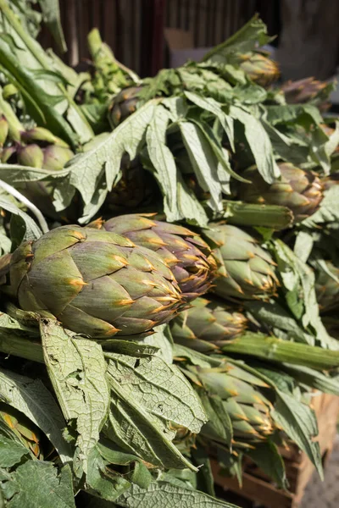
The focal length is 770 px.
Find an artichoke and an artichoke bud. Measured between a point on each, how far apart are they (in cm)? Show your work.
Artichoke: at (94, 282), depth: about 52.6 cm
Artichoke bud: at (285, 190), depth: about 68.9 cm
Gap in the image plane: about 17.4 cm
Depth gap = 68.9 - 52.6 = 16.3 cm
Distance = sqrt(gap in the image plane^2 + depth gap^2) = sqrt(17.4^2 + 16.3^2) = 23.8 cm
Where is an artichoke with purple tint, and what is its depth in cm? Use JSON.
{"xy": [171, 250], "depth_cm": 58.1}
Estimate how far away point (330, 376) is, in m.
0.721
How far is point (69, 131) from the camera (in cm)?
69.9
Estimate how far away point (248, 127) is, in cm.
68.5
